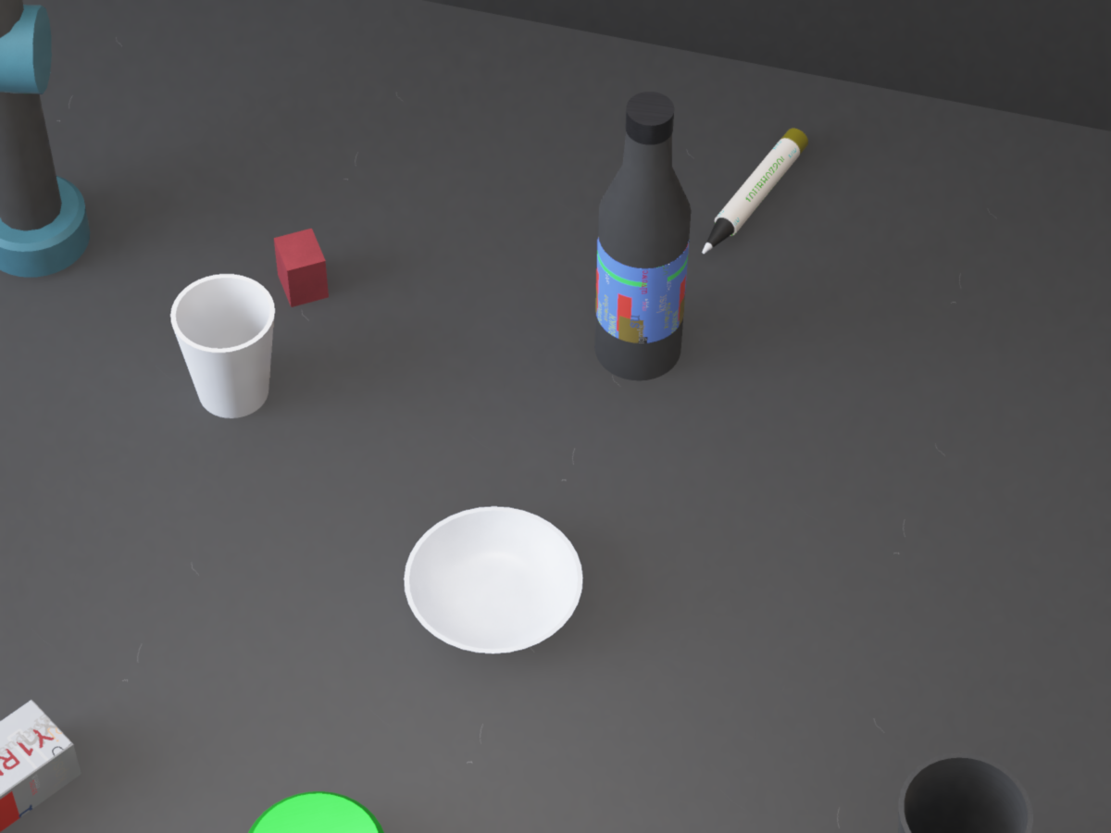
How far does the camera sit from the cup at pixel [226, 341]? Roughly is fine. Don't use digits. One hundred seventy-five centimetres
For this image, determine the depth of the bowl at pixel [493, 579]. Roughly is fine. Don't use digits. One hundred sixty-six centimetres
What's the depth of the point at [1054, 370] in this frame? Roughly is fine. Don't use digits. One hundred seventy-eight centimetres
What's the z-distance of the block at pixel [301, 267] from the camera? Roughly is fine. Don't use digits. One hundred seventy-eight centimetres
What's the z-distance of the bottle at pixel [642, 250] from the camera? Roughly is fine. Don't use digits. One hundred sixty-six centimetres
